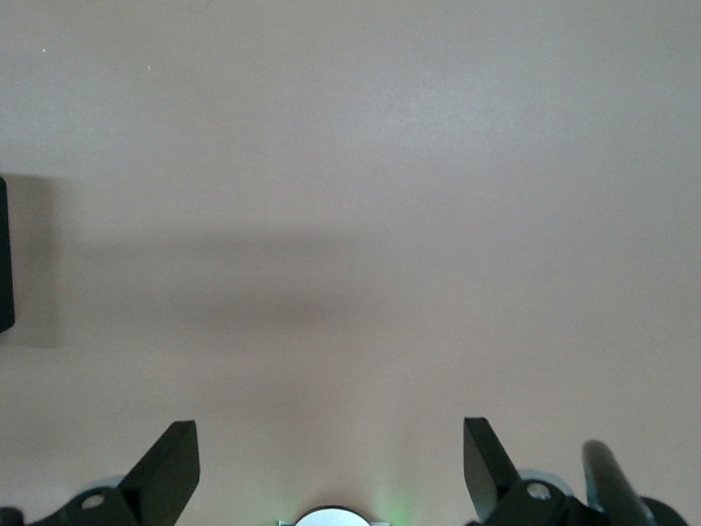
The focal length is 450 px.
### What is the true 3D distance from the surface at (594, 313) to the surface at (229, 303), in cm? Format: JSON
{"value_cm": 53.0}

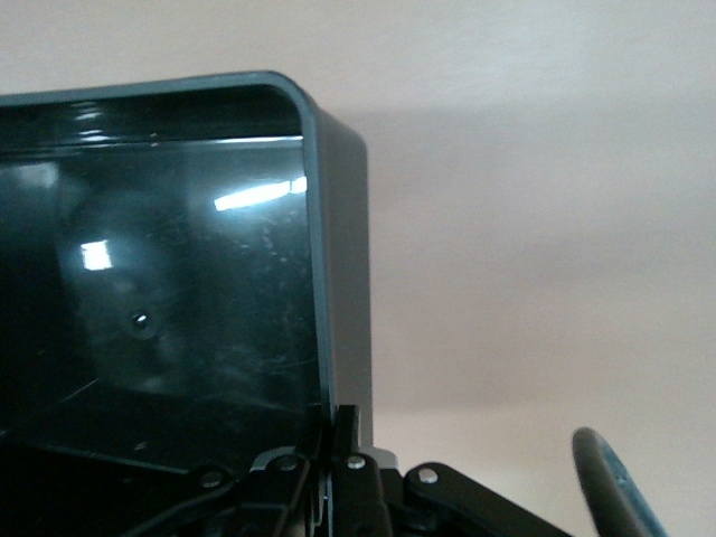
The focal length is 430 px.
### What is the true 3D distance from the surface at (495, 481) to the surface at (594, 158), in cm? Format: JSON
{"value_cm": 31.3}

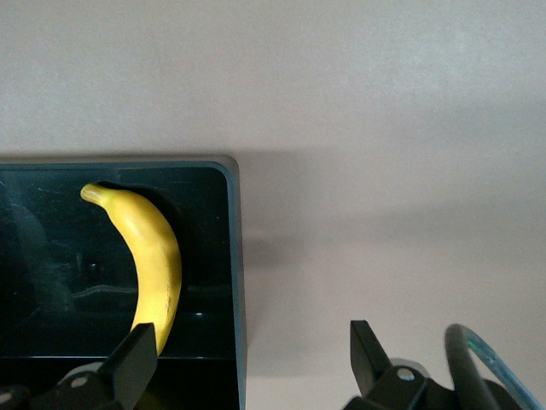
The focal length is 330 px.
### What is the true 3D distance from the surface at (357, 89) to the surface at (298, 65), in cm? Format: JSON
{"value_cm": 5.3}

